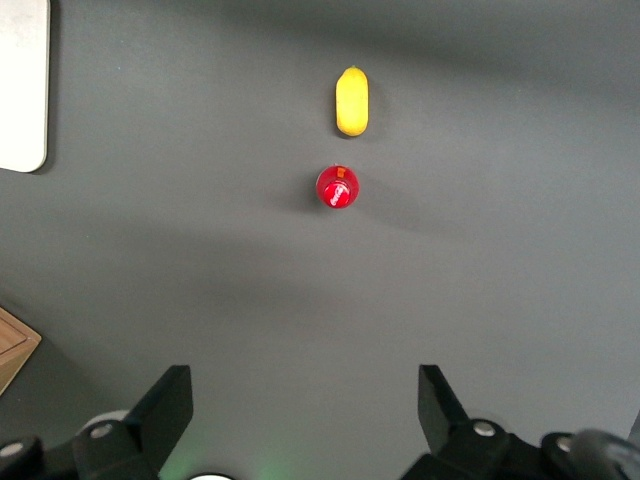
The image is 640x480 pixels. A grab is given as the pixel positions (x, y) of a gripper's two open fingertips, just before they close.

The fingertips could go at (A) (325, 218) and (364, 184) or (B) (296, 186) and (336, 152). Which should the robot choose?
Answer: A

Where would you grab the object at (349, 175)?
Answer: [[314, 179], [357, 194]]

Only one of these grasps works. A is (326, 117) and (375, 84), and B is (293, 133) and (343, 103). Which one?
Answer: A

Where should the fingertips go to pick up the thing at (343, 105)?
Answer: [[329, 103], [373, 102]]

